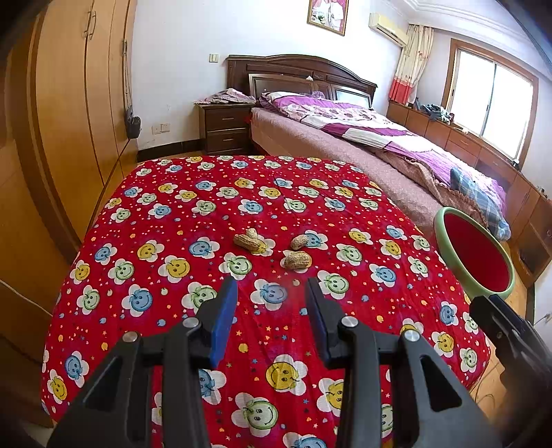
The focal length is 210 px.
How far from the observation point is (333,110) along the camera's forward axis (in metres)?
1.69

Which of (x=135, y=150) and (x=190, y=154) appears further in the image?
(x=190, y=154)

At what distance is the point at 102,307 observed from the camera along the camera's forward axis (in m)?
0.17

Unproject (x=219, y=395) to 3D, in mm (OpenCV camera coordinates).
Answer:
(-43, 136, 128)

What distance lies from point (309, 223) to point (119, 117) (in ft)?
4.69

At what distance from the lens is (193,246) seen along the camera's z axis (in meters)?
0.26

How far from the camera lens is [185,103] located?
5.262 ft

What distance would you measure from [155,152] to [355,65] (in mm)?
2650

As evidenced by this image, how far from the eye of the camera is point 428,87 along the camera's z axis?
212.5 centimetres

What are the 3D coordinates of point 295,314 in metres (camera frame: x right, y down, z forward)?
(0.022, 0.085, 0.196)

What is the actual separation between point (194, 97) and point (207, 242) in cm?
194.1

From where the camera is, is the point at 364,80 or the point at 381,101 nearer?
the point at 364,80

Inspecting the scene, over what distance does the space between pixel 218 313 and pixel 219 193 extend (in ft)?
0.96

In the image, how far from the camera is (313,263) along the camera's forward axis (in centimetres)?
25.0

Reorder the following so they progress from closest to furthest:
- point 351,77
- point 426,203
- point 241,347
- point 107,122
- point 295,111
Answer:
point 241,347, point 426,203, point 107,122, point 295,111, point 351,77

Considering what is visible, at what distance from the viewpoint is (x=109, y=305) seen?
17.0 centimetres

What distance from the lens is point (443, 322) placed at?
0.18m
